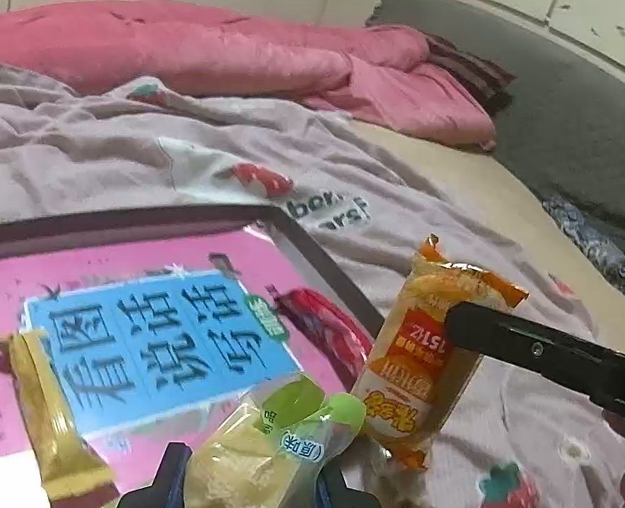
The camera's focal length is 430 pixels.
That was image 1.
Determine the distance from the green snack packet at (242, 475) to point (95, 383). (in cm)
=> 17.1 cm
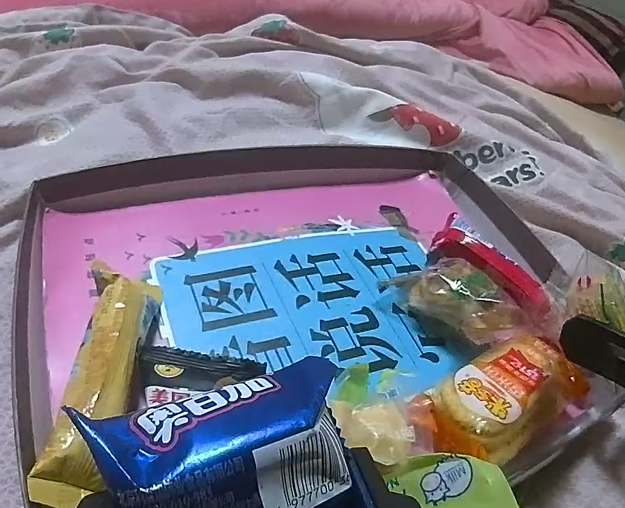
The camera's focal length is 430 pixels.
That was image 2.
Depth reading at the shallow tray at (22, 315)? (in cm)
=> 14.7 cm
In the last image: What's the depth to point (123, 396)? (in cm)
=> 13.3 cm
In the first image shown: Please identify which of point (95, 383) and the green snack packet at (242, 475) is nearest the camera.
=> the green snack packet at (242, 475)
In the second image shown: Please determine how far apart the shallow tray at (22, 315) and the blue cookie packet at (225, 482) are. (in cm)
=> 12.7 cm
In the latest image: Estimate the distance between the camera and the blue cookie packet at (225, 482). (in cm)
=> 7.5 cm
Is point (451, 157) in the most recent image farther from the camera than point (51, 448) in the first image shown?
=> yes
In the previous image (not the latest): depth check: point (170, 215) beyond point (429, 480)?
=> yes
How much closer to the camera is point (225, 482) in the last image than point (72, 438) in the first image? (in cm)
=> 8.4 cm
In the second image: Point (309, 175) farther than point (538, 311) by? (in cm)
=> 7.2 cm
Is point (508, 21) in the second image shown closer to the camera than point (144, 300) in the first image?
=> no
